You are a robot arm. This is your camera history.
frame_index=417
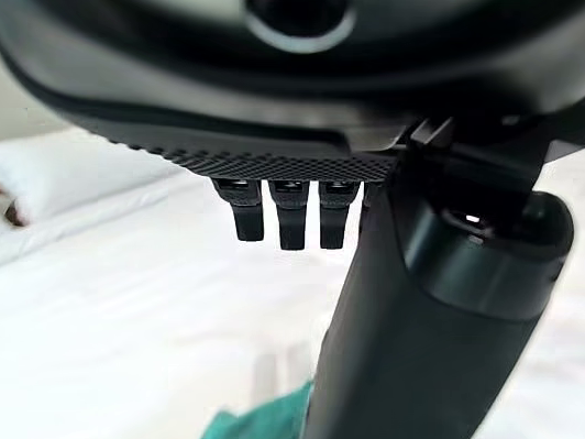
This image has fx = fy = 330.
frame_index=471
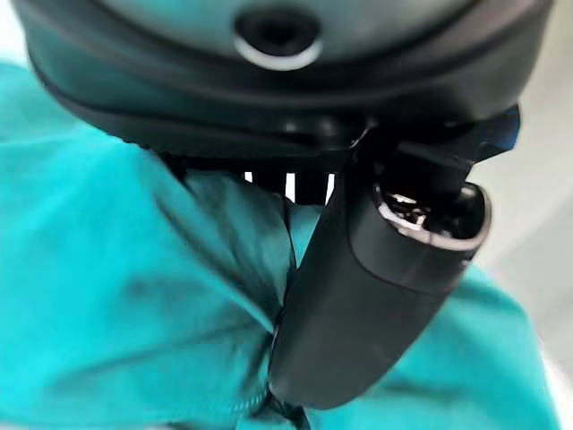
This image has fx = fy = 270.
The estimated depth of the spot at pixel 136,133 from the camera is 2.5 inches.
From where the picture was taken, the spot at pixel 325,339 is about 2.7 inches away.
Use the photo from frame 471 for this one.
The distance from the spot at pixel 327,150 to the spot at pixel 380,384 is 3.1 inches.
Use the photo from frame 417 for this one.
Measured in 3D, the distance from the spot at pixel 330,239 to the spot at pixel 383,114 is 4.9 inches.
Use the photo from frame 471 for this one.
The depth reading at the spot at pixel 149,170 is 3.2 inches.
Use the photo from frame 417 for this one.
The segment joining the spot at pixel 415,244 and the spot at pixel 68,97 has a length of 2.8 inches.
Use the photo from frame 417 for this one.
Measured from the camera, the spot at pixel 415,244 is 2.4 inches away.
